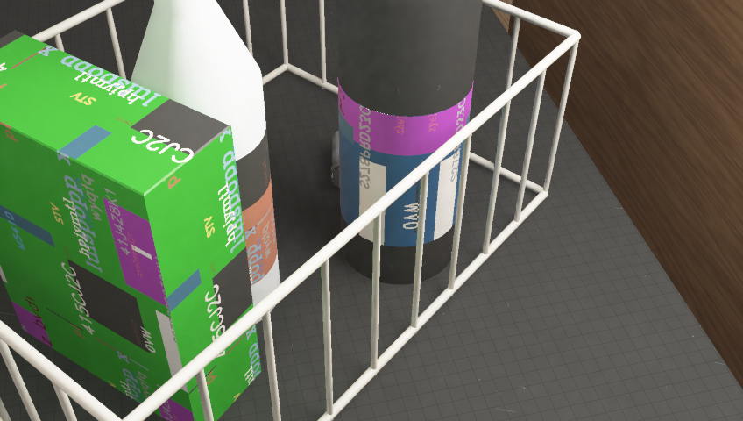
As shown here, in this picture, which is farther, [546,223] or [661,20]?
[661,20]

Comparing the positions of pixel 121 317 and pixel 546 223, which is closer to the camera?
pixel 121 317

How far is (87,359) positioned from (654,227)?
2.269 ft

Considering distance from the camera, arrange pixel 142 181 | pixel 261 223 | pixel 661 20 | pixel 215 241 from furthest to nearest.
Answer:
pixel 661 20
pixel 261 223
pixel 215 241
pixel 142 181

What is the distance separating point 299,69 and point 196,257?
15.73 inches

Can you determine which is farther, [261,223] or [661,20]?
[661,20]

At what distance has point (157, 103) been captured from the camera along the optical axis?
0.457 metres

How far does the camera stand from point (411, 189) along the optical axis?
583 mm

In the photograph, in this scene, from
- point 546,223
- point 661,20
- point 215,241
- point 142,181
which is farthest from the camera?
point 661,20

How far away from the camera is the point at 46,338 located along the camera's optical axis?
595mm

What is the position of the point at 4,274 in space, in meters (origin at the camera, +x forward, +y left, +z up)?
(0.569, 0.237, -0.042)

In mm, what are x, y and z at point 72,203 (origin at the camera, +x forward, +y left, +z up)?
(453, 154, 3)

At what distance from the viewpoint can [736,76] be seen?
0.831m

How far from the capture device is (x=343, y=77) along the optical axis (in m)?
0.553

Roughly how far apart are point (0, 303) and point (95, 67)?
9.37 inches

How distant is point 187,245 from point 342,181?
0.606ft

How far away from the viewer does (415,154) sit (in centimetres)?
56.3

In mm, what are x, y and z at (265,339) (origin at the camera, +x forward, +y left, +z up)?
(449, 54, -66)

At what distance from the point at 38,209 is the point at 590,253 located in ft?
1.311

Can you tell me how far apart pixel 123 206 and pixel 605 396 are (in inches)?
13.30

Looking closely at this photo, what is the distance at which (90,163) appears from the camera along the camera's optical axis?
1.386 feet

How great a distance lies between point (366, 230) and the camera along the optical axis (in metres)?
0.619

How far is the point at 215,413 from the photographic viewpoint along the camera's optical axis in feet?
1.821
